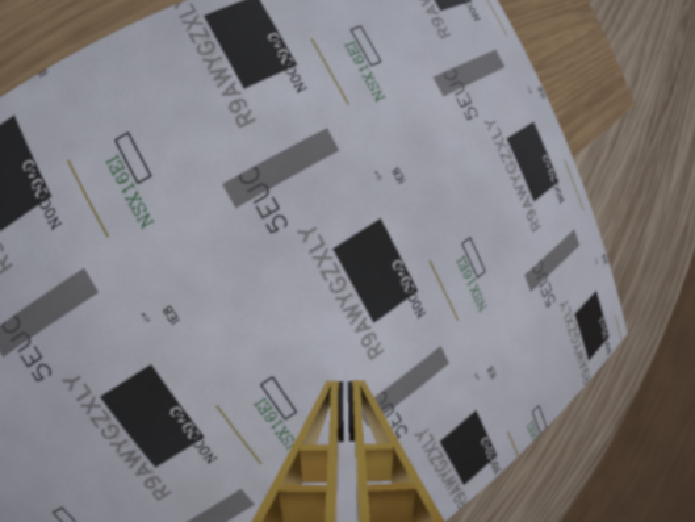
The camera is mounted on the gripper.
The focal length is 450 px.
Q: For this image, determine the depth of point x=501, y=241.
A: That's 16.0 centimeters.
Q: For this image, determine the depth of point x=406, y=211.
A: That's 14.4 centimeters.
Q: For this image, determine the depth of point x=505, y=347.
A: That's 16.3 centimeters.
